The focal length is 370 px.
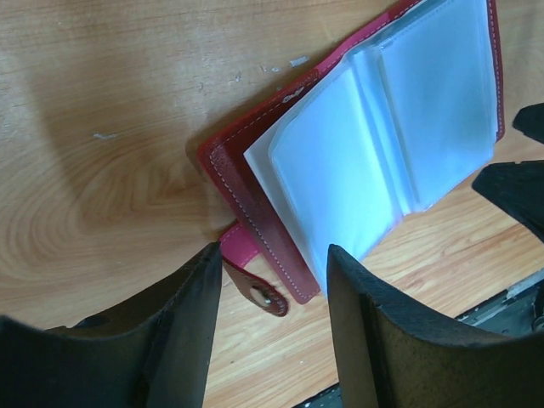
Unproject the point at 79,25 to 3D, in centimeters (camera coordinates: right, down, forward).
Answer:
(-5.9, -5.4, 11.2)

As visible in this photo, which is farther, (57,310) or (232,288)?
(232,288)

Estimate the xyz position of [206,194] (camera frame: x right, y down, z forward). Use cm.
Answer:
(-2.7, -0.4, 15.2)

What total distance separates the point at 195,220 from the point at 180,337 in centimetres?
7.7

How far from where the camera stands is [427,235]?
0.230 meters

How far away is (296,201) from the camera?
143 mm

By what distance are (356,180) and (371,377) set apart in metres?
0.101

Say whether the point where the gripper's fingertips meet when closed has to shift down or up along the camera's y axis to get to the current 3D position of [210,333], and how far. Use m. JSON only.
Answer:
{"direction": "down", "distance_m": 0.023}

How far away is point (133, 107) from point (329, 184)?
81mm

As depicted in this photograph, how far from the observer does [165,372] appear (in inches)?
2.83

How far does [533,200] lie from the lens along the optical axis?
5.75 inches

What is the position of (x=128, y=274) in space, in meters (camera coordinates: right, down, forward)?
(-0.059, 0.029, 0.151)

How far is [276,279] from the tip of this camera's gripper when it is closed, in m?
0.043

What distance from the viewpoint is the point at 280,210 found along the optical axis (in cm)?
14.3

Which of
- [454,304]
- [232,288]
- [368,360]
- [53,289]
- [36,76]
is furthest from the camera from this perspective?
[454,304]

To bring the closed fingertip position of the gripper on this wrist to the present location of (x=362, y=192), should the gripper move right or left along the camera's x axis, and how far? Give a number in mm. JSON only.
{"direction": "right", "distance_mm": 41}

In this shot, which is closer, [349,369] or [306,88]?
[349,369]

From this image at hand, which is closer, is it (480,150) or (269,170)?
(269,170)

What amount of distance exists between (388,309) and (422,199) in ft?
0.403

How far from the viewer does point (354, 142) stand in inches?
6.23

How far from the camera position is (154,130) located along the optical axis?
134 millimetres

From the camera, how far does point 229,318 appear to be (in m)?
0.184

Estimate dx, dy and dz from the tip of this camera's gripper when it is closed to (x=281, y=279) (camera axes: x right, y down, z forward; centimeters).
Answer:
(0.4, 1.8, 3.1)

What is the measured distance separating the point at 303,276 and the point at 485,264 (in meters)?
0.178

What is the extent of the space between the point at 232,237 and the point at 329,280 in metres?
0.049

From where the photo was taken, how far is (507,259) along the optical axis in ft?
0.952

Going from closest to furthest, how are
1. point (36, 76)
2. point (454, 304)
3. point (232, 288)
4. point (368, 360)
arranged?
point (368, 360), point (36, 76), point (232, 288), point (454, 304)
